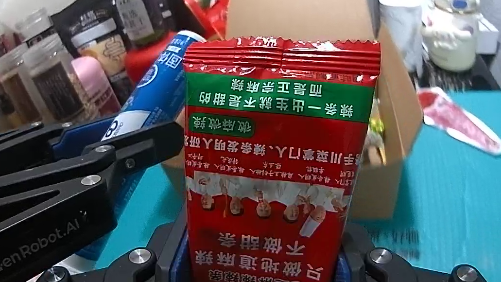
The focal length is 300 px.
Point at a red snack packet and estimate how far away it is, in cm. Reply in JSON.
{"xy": [274, 185], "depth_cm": 8.0}
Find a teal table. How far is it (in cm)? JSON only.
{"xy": [486, 224], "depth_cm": 22.5}
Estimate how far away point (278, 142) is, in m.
0.08
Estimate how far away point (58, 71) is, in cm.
30.1
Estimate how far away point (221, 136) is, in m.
0.08
